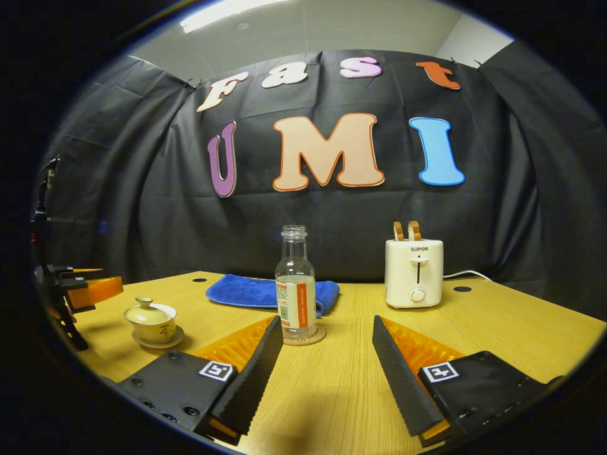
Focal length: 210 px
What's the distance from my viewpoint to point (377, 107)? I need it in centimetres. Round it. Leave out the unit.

59

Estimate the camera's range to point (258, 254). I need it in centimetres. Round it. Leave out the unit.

74

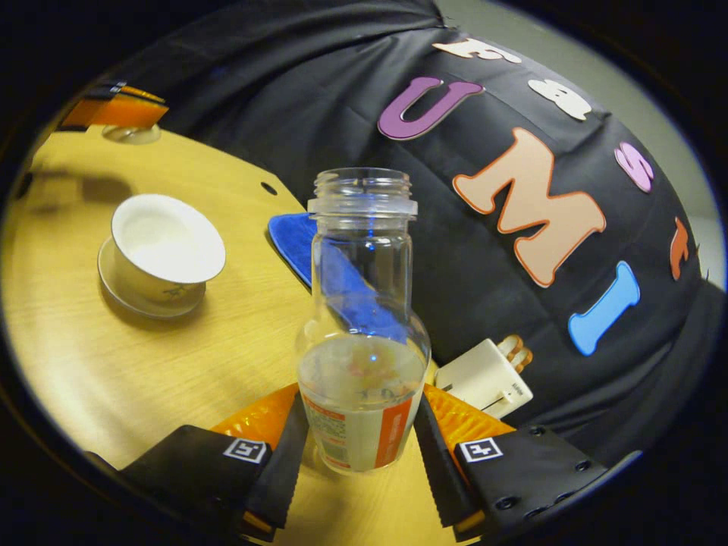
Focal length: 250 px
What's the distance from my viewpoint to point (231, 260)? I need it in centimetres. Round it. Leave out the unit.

28

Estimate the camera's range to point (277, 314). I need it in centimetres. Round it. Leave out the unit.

27

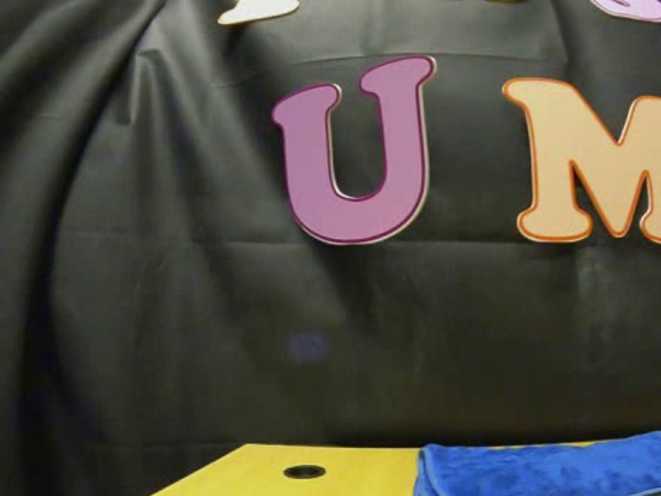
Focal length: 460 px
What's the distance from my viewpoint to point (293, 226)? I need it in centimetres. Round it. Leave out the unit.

73

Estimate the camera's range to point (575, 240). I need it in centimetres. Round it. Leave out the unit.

61

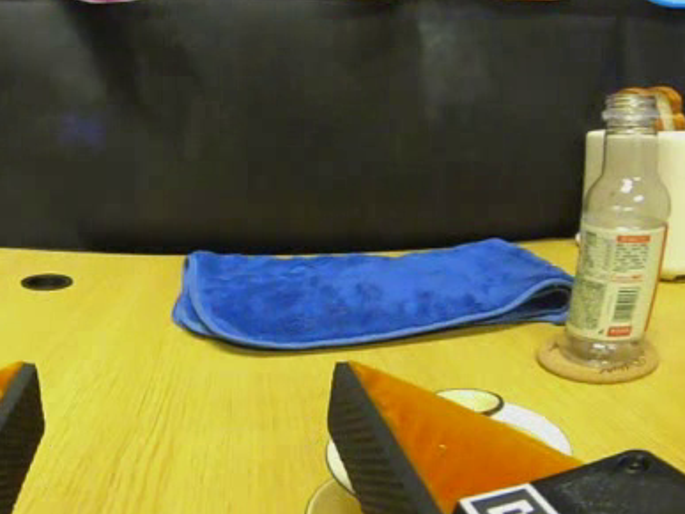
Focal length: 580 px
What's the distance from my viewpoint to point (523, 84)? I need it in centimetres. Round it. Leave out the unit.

66

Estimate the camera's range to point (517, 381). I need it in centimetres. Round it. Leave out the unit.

36

